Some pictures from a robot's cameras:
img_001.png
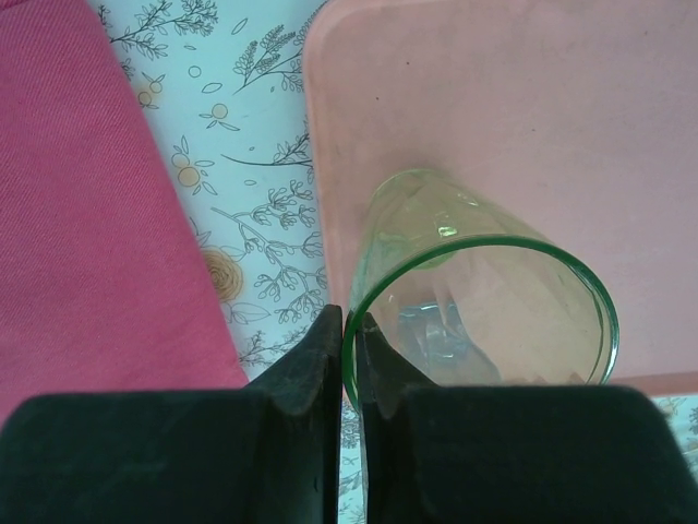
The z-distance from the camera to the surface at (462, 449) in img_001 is 0.031 metres.
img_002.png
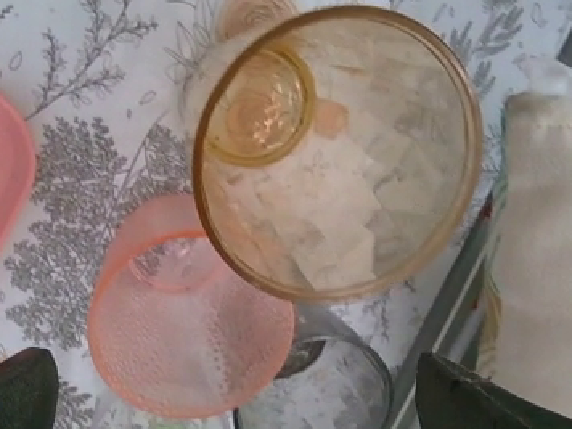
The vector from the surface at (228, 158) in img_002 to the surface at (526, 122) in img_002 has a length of 0.130 metres.
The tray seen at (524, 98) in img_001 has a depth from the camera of 0.228 metres.
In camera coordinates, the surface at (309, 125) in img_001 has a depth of 0.225 metres.
